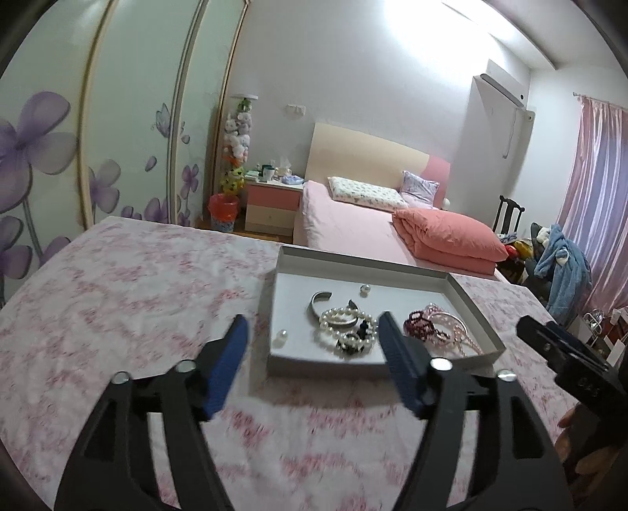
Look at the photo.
How far off is the point at (446, 193) from whoever took this picture in meters? Return JSON. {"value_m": 2.33}
What's the distance to the point at (278, 180) from the camera position in meters? Return JSON. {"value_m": 1.98}
In terms of depth, which comes first from the camera: the point at (386, 101) or the point at (448, 298)? Return JSON. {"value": "point at (448, 298)"}
